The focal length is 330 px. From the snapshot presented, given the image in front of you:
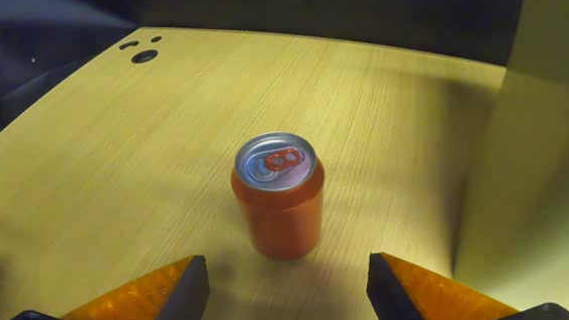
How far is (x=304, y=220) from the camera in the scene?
0.22 meters

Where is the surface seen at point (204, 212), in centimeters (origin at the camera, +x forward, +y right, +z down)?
(31.1, -7.8, 6.0)

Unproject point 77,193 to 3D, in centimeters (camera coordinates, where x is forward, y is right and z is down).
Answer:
(33.8, -25.1, 5.3)

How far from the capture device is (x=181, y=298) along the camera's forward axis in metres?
0.11

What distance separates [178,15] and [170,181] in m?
0.45

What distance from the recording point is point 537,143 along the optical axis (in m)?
0.14

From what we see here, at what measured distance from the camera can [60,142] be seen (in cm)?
40.5

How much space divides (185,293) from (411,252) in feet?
0.68

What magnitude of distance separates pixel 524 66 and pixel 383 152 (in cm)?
19.6

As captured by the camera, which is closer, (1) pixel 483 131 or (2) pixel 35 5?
(1) pixel 483 131

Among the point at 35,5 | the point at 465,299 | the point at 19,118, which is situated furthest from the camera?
the point at 35,5

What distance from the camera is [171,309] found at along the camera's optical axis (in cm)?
10.1

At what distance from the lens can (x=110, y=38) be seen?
26.42 inches

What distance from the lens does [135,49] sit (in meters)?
0.61

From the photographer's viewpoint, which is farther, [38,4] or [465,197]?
[38,4]

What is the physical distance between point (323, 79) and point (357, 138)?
0.14 metres

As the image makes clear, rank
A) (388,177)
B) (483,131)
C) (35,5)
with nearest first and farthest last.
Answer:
(388,177) → (483,131) → (35,5)

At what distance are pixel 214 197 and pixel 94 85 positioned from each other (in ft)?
1.30

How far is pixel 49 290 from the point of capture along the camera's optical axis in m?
0.24

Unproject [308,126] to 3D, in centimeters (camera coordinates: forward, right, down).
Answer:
(39.1, 2.9, -4.5)

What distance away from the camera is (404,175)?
32.3cm

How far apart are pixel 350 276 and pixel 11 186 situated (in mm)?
468

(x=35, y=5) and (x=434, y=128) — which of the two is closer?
(x=434, y=128)
